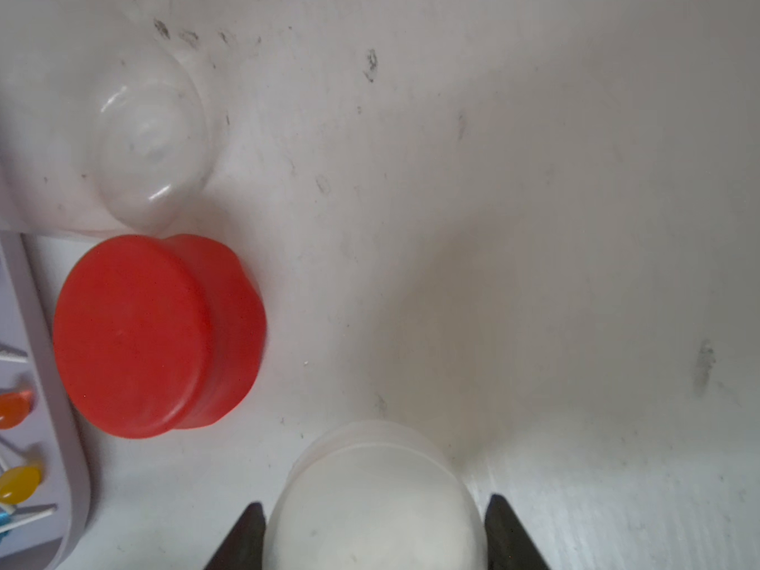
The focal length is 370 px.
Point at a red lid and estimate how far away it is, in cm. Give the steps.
Position in the image: (158, 326)
Endpoints: (53, 336), (264, 336)
Size in the image = 264 - 53 = 211 px
Actual size: about 7.3 cm
Distance = focal length * actual size / size in the image = 370 * 7.3 / 211 = 12.8 cm
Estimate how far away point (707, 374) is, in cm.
11.5
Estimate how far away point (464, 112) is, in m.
0.130
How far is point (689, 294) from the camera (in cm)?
11.6
